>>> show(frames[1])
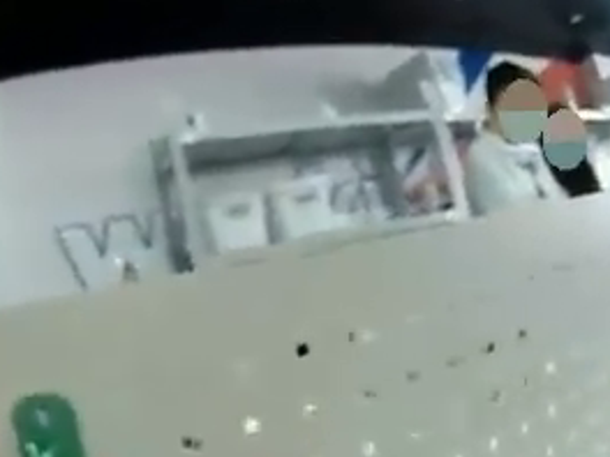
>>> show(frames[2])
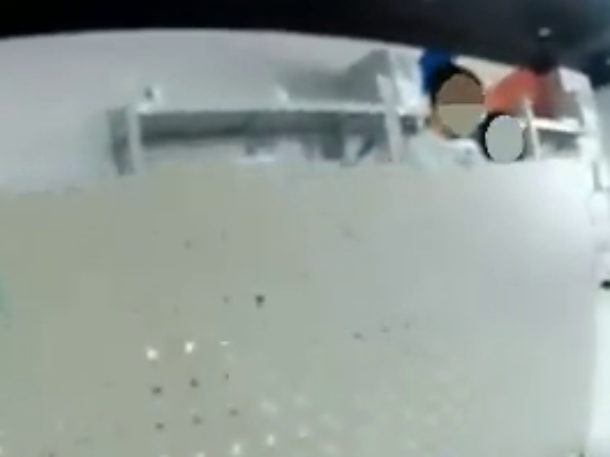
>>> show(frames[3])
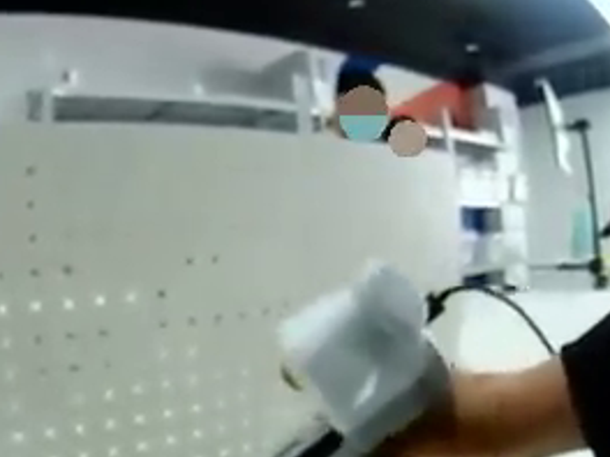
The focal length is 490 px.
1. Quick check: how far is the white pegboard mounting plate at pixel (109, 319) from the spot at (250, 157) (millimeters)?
193 mm
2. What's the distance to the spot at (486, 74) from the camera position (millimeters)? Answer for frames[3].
4696 mm
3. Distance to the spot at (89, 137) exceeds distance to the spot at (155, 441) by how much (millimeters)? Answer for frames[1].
2339 mm
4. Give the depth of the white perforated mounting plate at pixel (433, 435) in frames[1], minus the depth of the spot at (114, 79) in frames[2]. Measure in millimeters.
-2444 mm
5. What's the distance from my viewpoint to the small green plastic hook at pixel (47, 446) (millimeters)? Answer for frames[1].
149 mm
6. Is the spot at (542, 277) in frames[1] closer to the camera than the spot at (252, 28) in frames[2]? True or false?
true
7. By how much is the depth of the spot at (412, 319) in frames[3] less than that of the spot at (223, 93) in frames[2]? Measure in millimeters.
2748 mm
